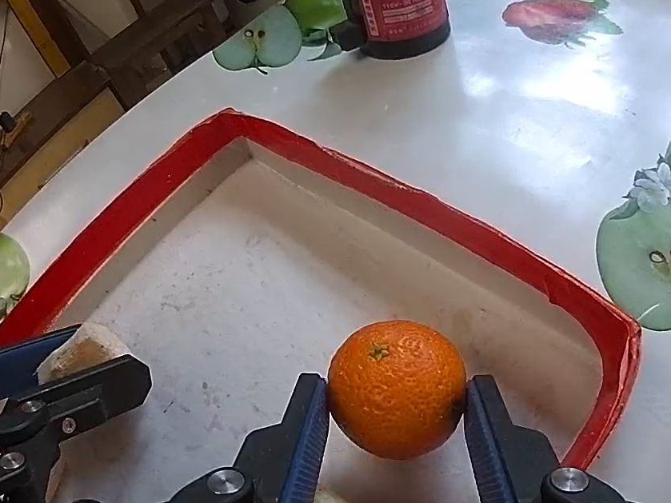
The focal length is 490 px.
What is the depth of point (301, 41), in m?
0.29
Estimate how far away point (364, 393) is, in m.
0.12
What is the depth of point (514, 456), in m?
0.09
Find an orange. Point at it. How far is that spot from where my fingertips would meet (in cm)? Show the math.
Where the fingertips would meet: at (396, 397), depth ≈ 12.9 cm
Orange: at (398, 387), depth ≈ 11.3 cm
Forward = object depth - fingertip depth = 11.3 - 12.9 = -1.6 cm
Right of the fingertips ≈ 0.0 cm
Down from the fingertips ≈ -0.7 cm
Straight-line distance = √(forward² + right² + down²) = √((-1.6)² + 0.0² + (-0.7)²) = 1.7 cm
